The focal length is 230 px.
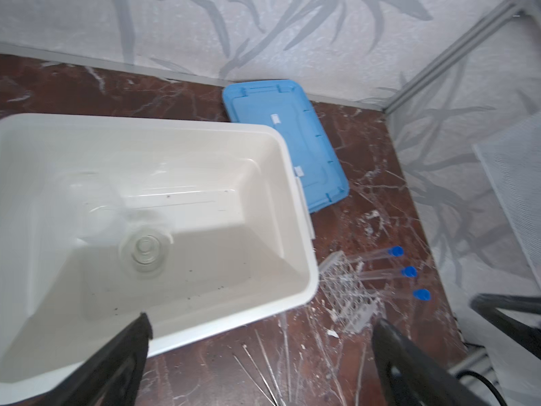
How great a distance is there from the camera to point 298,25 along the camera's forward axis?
0.502 m

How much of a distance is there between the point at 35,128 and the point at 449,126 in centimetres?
91.1

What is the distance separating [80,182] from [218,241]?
0.230 meters

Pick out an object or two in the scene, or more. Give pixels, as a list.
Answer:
- faint clear beaker (94, 204)
- clear tube rack (347, 298)
- small clear flask (146, 251)

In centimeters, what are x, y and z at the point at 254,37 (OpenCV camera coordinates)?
(-3.6, -34.2, 50.2)

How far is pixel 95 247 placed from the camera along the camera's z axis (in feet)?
1.132

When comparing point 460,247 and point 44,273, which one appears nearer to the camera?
point 44,273

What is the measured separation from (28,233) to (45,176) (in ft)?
0.230

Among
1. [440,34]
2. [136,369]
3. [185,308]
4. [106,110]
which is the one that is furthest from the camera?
[440,34]

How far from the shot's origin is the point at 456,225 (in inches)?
27.30

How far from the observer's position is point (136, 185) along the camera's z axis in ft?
1.232

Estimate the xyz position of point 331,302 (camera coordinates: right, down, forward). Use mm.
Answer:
(128, 198, 494)

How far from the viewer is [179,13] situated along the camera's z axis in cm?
42.1

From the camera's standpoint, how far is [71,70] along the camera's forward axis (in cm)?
41.0

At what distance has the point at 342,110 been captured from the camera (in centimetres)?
71.3

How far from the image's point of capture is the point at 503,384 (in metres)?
0.626

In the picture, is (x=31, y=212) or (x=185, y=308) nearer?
(x=31, y=212)

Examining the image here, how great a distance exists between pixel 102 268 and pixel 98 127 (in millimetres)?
210
